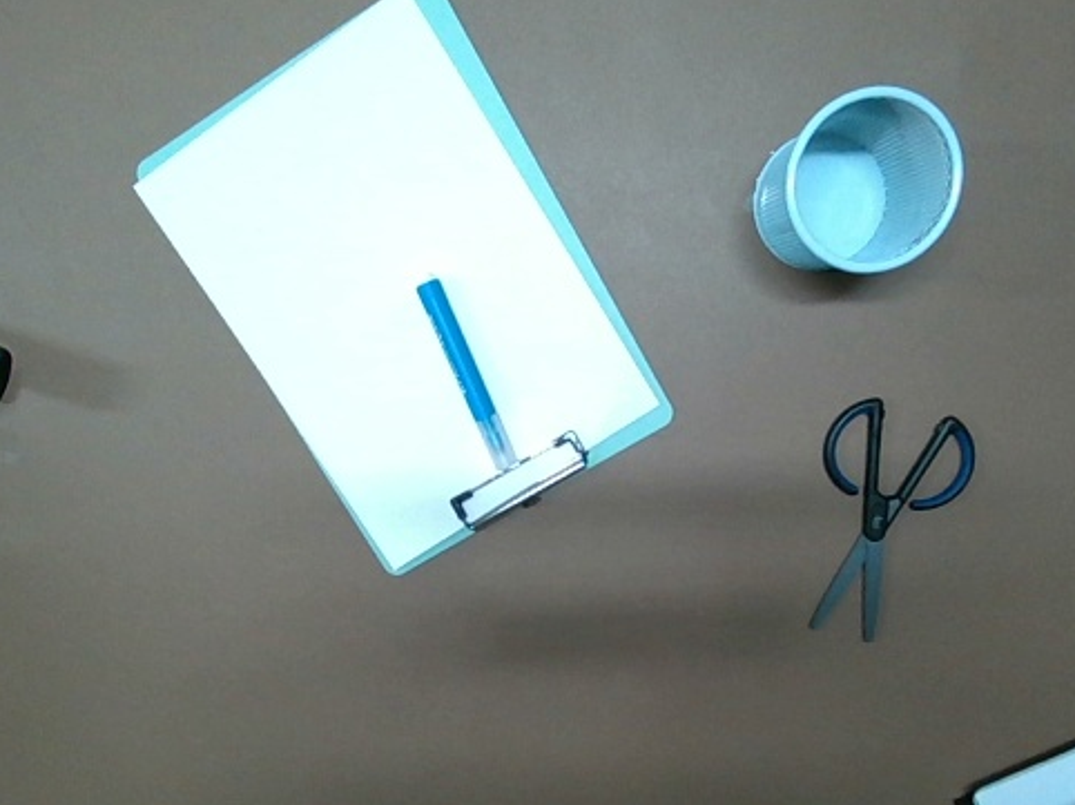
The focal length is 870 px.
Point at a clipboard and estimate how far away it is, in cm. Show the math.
Location: (326, 235)
Endpoints: (277, 70), (528, 504)
Apparent size = √((528 − 277)² + (504 − 70)²) = 501 px
Actual size ≈ 31.1 cm
Depth = focal length × actual size ÷ apparent size = 870 × 31.1 ÷ 501 = 54.0 cm
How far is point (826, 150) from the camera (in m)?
0.516
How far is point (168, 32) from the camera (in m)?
0.524
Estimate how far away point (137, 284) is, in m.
0.559
